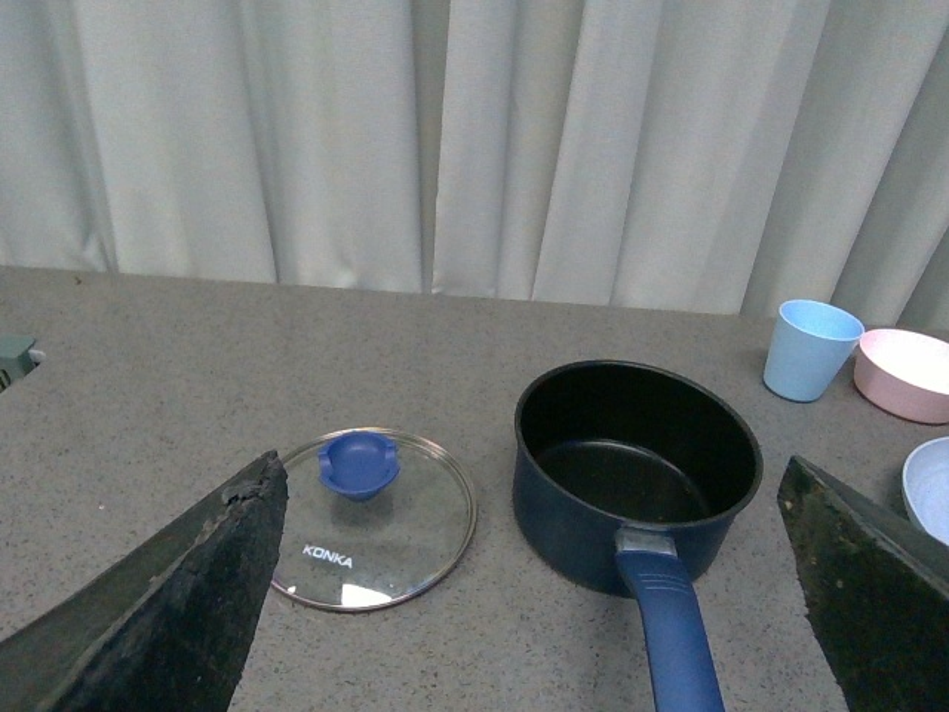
In the picture, would the pot at (638,470) be moved right or left to get to the lid knob?
left
Quick one: the lid knob wider than 10 centimeters? True or false?
False.
vertically in the picture, does the blue cup go down or up to reach the lid knob?
down
which direction does the blue cup have to move sideways to be centered in the pic?
left
Considering only the image's vertical axis, to reach the pot at (638,470), which way does the blue cup need to move?
down
